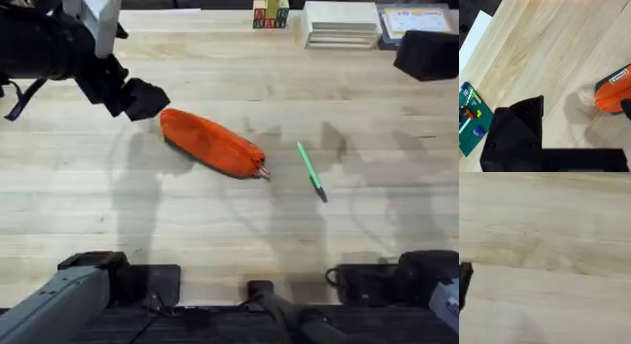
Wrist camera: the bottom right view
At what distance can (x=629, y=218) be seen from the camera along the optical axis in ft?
1.715

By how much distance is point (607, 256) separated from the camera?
0.500 meters

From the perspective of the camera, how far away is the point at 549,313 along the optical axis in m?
0.473

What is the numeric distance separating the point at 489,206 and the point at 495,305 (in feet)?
0.479

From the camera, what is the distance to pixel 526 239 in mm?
516

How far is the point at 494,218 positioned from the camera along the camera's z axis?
0.533m

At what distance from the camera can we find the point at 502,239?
0.518 m

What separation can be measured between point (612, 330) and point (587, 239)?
0.124 metres

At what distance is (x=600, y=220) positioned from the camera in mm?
524

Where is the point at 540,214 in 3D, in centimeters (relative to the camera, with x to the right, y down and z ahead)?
(-0.6, -6.0, 53.2)

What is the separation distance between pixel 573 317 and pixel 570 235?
111 mm

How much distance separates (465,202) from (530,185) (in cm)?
9.5

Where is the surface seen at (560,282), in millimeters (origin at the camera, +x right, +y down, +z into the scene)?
(20, 30, 489)

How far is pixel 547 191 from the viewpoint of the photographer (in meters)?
0.548

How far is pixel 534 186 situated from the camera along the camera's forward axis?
1.812ft

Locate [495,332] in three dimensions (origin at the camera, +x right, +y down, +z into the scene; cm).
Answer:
(-5.9, 8.9, 46.6)

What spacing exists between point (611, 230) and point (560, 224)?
69 mm
